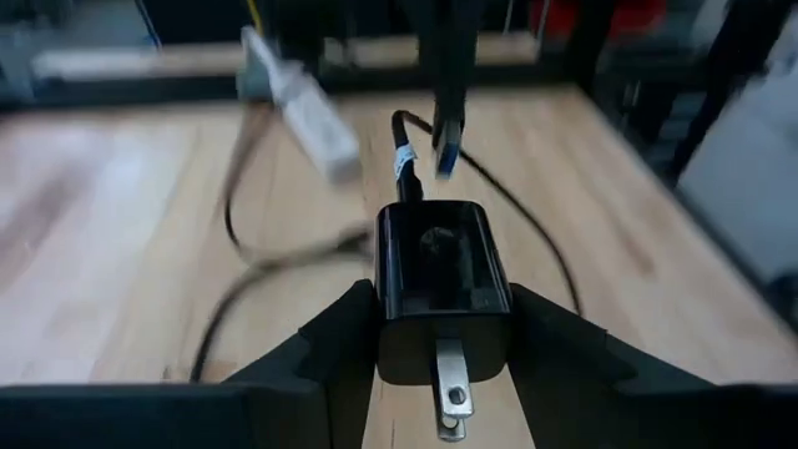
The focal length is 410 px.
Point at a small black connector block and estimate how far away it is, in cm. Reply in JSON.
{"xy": [444, 297], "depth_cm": 9.1}
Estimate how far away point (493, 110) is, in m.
0.507
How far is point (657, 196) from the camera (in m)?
0.392
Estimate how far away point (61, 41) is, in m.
2.905
